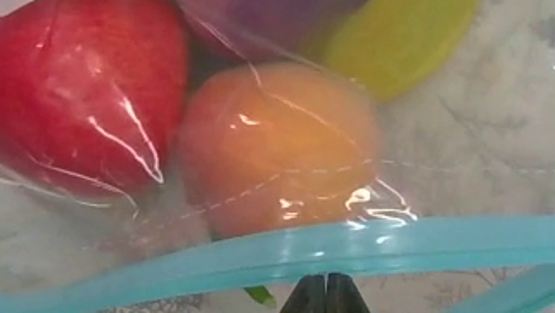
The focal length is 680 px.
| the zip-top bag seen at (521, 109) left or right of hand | Right |
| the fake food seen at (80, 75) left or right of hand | Left |
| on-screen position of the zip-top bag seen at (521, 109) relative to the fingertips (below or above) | Above |
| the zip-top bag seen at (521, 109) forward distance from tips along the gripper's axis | 13cm |
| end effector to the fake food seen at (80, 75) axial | 8cm |
